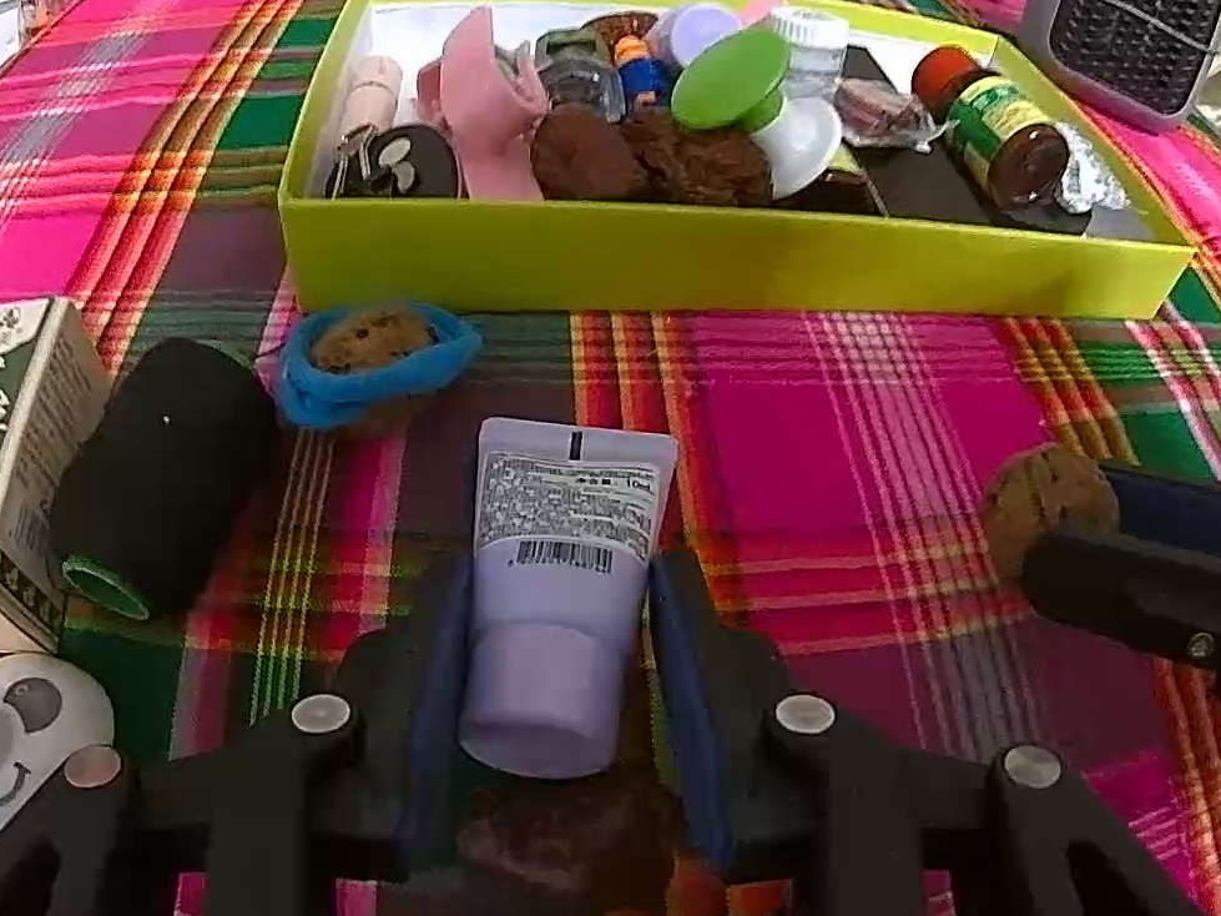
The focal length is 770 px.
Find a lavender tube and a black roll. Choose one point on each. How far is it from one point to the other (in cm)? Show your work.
Lavender tube: at (561, 597), depth ~ 10.8 cm
Black roll: at (160, 478), depth ~ 11.8 cm
Offset in the image plane ~ 7.1 cm
Depth offset = 11.8 - 10.8 = 1.0 cm
Total distance = sqrt(offset in the image plane**2 + depth offset**2) = sqrt(7.1**2 + 1.0**2) = 7.2 cm
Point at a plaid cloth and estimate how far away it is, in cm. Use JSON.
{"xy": [883, 466], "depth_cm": 16.5}
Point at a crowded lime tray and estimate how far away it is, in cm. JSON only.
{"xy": [733, 266], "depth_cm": 18.1}
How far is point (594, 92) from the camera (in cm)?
20.3
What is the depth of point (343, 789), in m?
0.070
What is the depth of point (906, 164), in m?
0.202
